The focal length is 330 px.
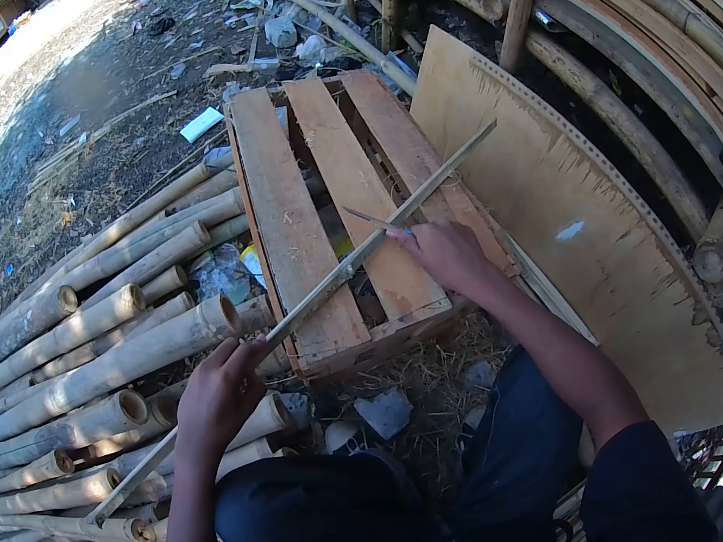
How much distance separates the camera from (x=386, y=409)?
0.688 metres

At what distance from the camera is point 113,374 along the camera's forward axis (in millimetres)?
518

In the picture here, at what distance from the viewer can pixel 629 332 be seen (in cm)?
54.6

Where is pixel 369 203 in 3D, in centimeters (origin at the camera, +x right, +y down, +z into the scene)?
(1.3, -10.3, 50.7)

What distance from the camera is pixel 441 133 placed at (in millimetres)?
887

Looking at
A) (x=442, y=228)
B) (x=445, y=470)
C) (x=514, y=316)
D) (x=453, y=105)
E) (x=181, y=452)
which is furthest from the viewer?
(x=453, y=105)

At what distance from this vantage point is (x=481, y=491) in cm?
41.2

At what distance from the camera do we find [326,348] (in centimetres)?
40.0

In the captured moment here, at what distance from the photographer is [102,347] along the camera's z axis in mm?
749

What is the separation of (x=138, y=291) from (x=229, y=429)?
2.209 ft

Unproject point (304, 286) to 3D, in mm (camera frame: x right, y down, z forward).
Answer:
(-74, 21, 430)

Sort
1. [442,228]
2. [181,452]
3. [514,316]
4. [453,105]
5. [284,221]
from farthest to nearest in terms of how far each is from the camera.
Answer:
[453,105], [284,221], [442,228], [514,316], [181,452]

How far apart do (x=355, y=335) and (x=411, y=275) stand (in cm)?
11.5

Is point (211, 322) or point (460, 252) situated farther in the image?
point (211, 322)

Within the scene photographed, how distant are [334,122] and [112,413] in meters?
0.746

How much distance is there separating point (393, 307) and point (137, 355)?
1.655 ft

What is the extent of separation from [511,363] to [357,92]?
0.601m

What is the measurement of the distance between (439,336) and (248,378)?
0.508 metres

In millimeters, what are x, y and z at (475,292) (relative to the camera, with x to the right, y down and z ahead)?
(137, 27, 387)

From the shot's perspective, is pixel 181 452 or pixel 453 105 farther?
pixel 453 105

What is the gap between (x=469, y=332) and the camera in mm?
757

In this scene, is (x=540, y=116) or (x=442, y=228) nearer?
(x=442, y=228)

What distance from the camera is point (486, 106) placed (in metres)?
0.697
